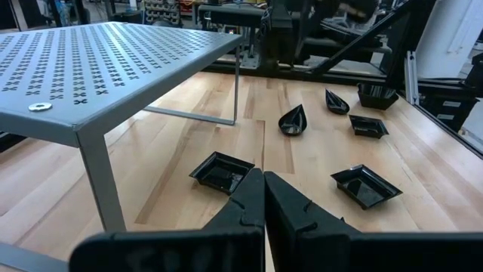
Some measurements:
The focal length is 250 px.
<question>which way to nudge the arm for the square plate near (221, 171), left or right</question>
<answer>Left</answer>
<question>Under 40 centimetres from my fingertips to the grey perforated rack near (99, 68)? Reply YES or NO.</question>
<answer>YES</answer>
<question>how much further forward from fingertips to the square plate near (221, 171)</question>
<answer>0.196 metres</answer>
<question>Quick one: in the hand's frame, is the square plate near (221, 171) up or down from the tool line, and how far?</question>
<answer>Down: 0.098 metres</answer>
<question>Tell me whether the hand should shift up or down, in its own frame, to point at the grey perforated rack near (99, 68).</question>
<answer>Up</answer>
